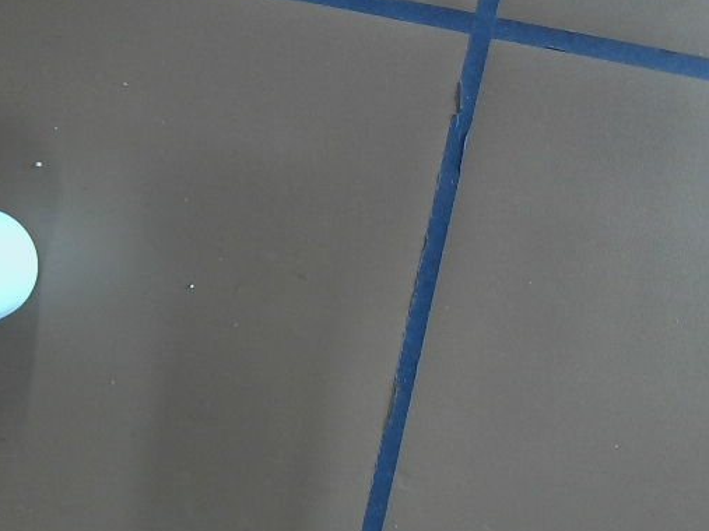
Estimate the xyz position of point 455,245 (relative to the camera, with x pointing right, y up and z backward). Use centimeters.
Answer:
(5.0, 1.0, -31.9)

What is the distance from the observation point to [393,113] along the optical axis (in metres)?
0.32

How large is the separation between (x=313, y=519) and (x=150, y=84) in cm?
23.6

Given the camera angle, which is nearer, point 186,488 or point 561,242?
point 561,242

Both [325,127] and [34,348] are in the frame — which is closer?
[325,127]

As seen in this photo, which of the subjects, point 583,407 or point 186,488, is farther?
point 186,488

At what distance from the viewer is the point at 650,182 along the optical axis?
0.31 metres

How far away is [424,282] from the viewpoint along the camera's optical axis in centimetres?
32.2

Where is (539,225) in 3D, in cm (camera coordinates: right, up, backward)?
(9.1, 2.0, -31.5)

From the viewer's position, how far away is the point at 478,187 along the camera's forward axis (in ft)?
1.04

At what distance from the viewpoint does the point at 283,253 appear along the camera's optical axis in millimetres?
327

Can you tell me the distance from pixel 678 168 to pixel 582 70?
0.218 ft

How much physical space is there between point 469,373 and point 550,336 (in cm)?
4.4

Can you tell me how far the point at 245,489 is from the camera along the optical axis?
339 millimetres

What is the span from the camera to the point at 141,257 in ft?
1.10

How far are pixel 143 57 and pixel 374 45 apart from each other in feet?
0.38

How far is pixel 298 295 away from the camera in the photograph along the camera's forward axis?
32.8 centimetres

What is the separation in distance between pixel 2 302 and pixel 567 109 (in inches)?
11.10

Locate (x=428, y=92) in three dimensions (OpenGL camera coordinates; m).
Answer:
(0.036, 0.085, -0.314)

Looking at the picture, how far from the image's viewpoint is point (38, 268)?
33.9 cm

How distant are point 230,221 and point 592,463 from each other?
0.716ft
